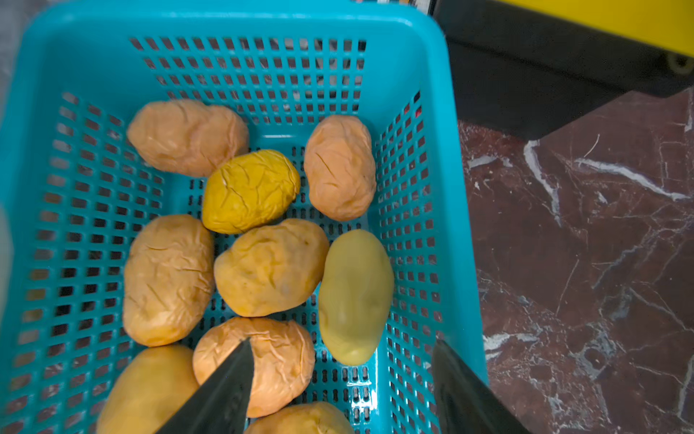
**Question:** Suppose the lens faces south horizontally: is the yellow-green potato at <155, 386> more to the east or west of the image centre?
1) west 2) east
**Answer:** 2

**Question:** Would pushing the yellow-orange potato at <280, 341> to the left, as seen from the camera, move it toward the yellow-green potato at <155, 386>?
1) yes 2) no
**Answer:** 1

